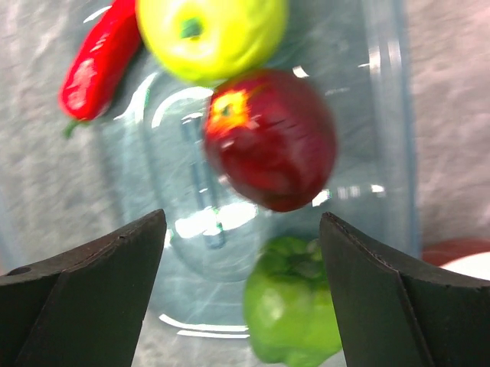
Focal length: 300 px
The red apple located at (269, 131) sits 45 millimetres from the gripper's fingertips.
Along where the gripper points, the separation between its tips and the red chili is 109 millimetres.
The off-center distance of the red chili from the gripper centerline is 99 millimetres left.
